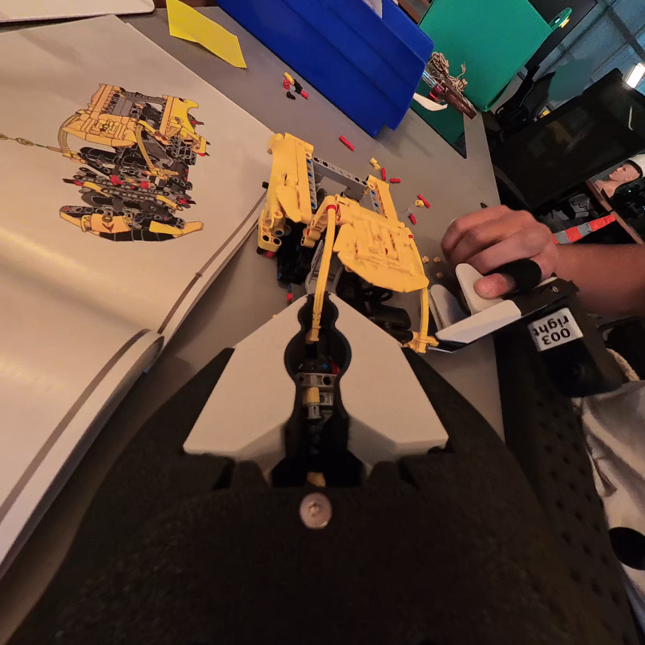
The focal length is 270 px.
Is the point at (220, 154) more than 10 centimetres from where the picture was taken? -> yes
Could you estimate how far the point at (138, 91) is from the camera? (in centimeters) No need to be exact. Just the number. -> 21
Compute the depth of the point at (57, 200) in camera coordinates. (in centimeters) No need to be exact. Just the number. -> 13
